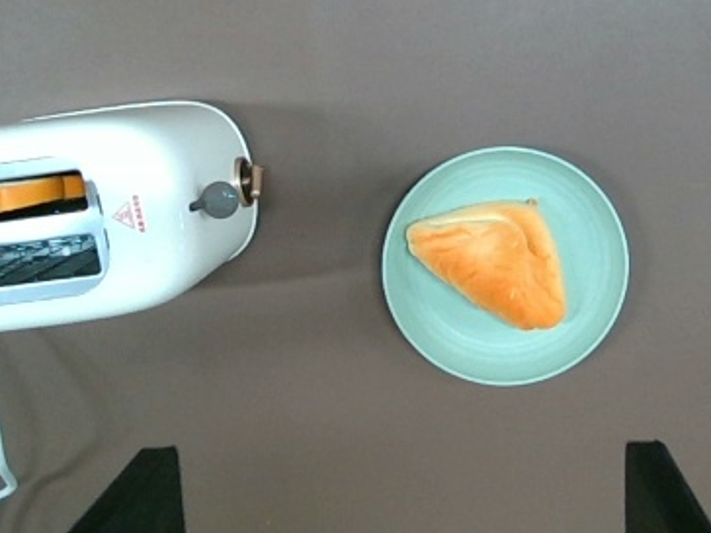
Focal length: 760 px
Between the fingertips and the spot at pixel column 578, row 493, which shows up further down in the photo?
The spot at pixel column 578, row 493
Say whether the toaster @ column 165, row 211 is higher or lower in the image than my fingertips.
Higher
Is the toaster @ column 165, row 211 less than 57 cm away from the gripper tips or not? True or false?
True
